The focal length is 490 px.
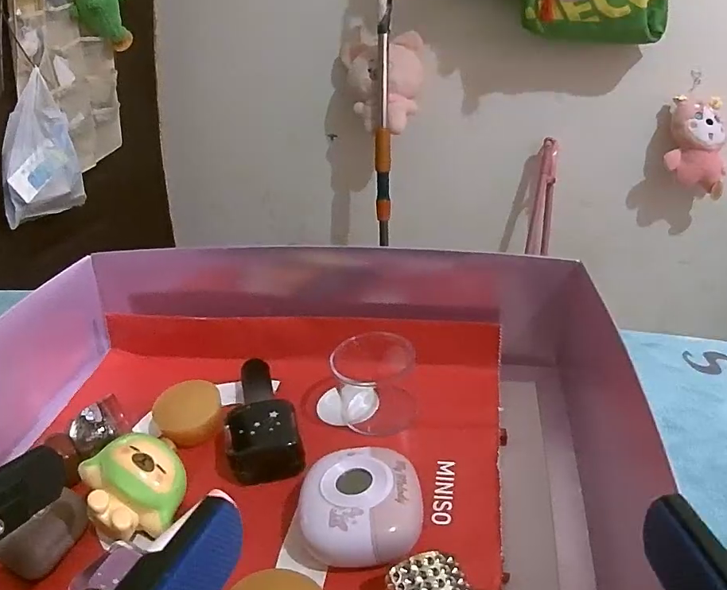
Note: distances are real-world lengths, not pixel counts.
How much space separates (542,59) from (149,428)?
3.649ft

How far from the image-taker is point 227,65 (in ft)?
3.866

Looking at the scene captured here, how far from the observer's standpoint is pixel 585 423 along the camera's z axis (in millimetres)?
190

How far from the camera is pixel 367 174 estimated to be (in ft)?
4.043

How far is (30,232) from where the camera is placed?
0.879 m

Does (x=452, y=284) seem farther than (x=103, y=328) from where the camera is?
No

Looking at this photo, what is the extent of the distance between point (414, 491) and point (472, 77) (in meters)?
1.097

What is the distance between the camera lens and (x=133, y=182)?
1221mm

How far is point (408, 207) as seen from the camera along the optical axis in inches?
48.86

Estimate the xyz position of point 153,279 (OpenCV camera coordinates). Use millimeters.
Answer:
(-135, -13, 294)

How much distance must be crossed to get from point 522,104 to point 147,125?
1000mm

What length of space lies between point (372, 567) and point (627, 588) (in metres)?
0.090

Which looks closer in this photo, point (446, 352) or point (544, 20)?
point (446, 352)

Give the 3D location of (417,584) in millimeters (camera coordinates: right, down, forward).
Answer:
(14, 86, 126)

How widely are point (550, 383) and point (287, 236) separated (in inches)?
46.34

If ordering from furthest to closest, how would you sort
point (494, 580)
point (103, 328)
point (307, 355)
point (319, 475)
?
point (103, 328) > point (307, 355) > point (319, 475) > point (494, 580)

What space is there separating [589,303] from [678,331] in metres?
1.269

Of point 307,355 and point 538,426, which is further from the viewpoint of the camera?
point 307,355

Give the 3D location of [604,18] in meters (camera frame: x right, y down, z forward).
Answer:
(0.459, -0.592, 0.799)

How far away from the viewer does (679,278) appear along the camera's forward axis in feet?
3.694

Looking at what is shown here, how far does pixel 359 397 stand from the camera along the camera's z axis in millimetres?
248

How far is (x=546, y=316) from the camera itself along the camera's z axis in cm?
24.9

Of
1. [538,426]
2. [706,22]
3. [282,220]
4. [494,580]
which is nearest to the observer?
[494,580]
